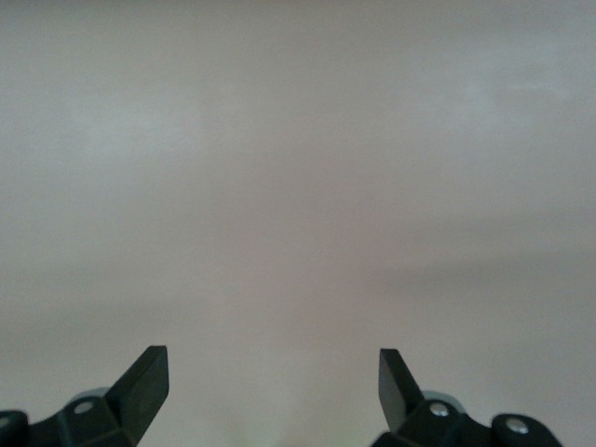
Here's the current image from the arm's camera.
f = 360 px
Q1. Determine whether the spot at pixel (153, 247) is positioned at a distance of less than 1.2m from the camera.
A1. Yes

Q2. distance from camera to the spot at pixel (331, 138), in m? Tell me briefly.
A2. Maybe 0.562m.

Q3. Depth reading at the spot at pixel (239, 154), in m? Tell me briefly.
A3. 0.568m.

